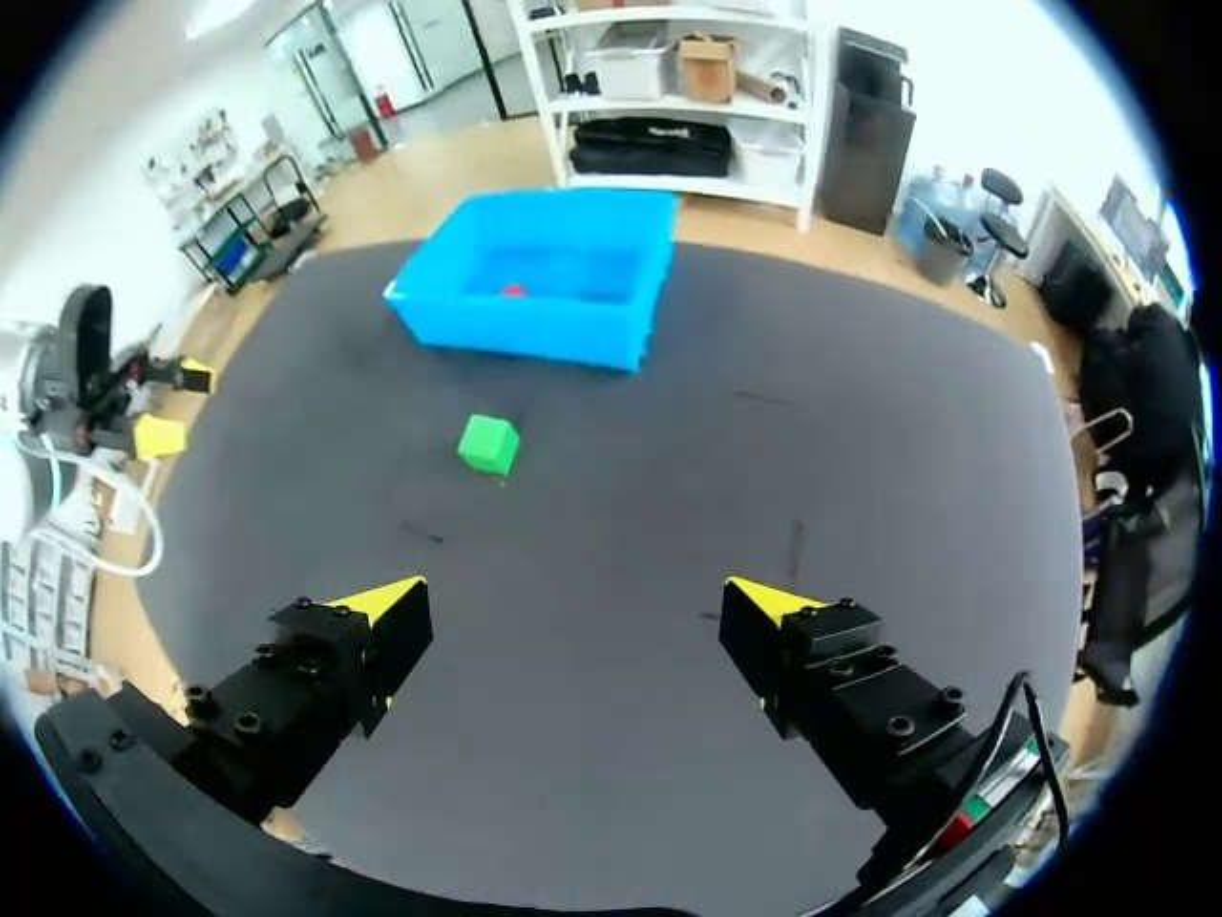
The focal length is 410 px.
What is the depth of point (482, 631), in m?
0.239
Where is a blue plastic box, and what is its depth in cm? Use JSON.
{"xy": [554, 276], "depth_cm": 37.9}
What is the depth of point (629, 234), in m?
0.358
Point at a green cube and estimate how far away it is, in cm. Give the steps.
Pixel: (489, 438)
Endpoints: (462, 435), (516, 453)
Size in the image = √((516 − 462)² + (453 − 435)²) = 57 px
True size ≈ 4.1 cm
Distance = focal length × true size ÷ size in the image = 410 × 4.1 ÷ 57 = 29.5 cm
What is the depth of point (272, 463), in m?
0.336
